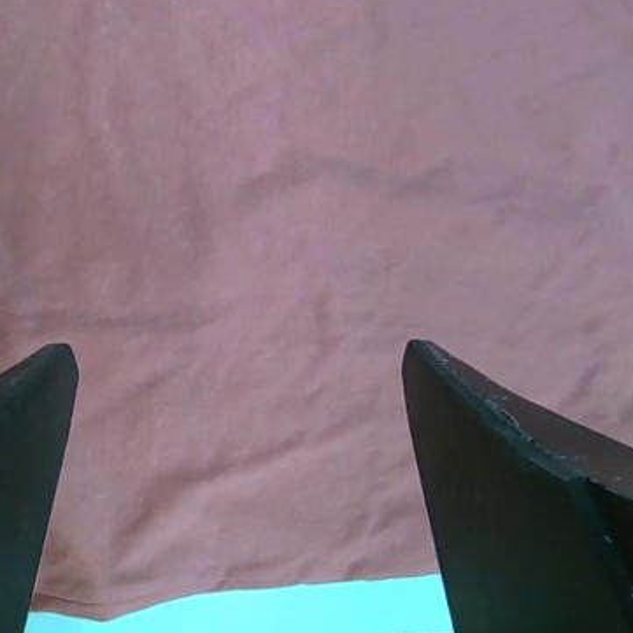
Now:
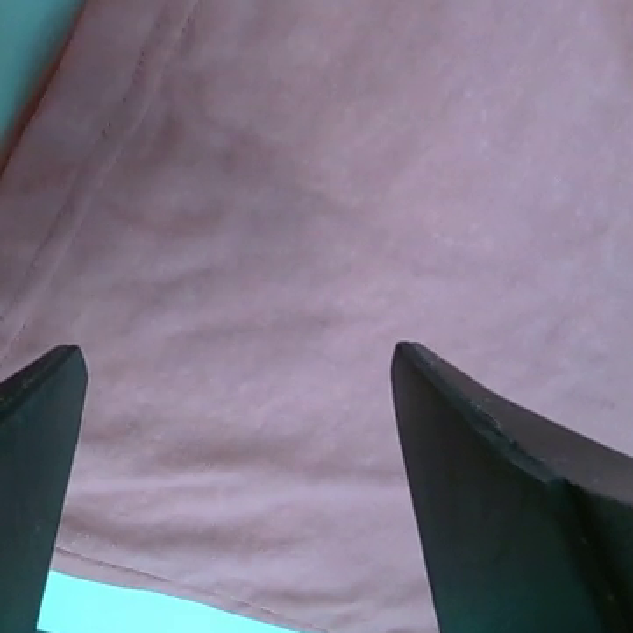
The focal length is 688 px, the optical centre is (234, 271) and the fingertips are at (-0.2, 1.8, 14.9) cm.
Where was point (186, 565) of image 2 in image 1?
[171, 574]
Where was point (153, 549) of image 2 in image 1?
[146, 575]
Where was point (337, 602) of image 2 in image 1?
[292, 557]
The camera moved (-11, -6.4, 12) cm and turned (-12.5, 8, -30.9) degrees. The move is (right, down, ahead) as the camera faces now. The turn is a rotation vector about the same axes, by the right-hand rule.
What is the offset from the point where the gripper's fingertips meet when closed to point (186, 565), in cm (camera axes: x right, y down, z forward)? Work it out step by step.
Match in image 1: (171, 574)
Lens distortion: small
With the camera's turn undone = (171, 574) rotated by (12.5, -8, 30.9) degrees = (-23, 325)
Parallax in y = 325 - 565 = -240 px
Pixels from centre = 325 - 271 = 54 px
Depth = (focal length * move down - pixels from centre * move ahead) / parallax = (688 * (-6.4) - 54 * 12) / (-240) = (-4403.2 - 648) / (-240) = -5051.2 / (-240) = 21.0 cm
Right of the camera = (x - centre x) * depth / focal length = (186 - 234) * 21.0 / 688 = -1.5 cm
Down from the camera = (y - centre y) * depth / focal length = (565 - 271) * 21.0 / 688 = 9.0 cm
From the fingertips = (right, down, depth) - fingertips = (-1.5, 9.0, 21.0) - (-0.2, 1.8, 14.9) = (-1.3, 7.2, 6.1) cm
Between the fingers? no
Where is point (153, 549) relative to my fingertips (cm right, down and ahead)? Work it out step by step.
Match in image 1: (146, 575)
Lens distortion: small
With the camera's turn undone = (146, 575) rotated by (12.5, -8, 30.9) degrees = (-46, 314)
Parallax in y = 314 - 549 = -235 px
Pixels from centre = 314 - 271 = 43 px
Depth = (focal length * move down - pixels from centre * move ahead) / parallax = (688 * (-6.4) - 43 * 12) / (-235) = (-4403.2 - 516) / (-235) = -4919.2 / (-235) = 20.9 cm
Right of the camera = (x - centre x) * depth / focal length = (153 - 234) * 20.9 / 688 = -2.5 cm
Down from the camera = (y - centre y) * depth / focal length = (549 - 271) * 20.9 / 688 = 8.4 cm
From the fingertips = (right, down, depth) - fingertips = (-2.5, 8.4, 20.9) - (-0.2, 1.8, 14.9) = (-2.3, 6.6, 6.0) cm
Between the fingers? no
